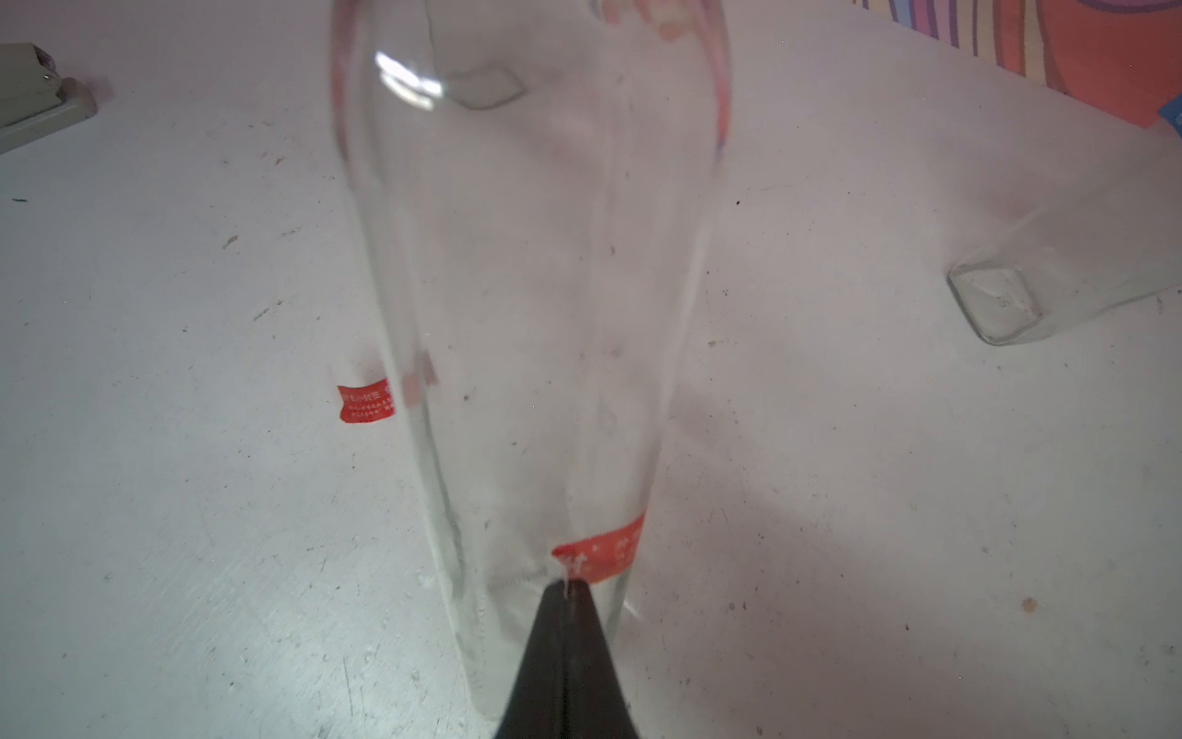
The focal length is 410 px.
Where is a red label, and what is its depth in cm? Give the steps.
Pixel: (367, 406)
Edges: (343, 406), (392, 398)
Apparent size = √((392 − 343)² + (406 − 398)²) = 50 px
Actual size ≈ 2.6 cm
Depth = focal length × actual size / apparent size = 410 × 2.6 / 50 = 21.3 cm
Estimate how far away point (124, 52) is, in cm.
31.3
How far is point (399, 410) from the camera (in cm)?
21.9
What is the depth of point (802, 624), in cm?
19.5
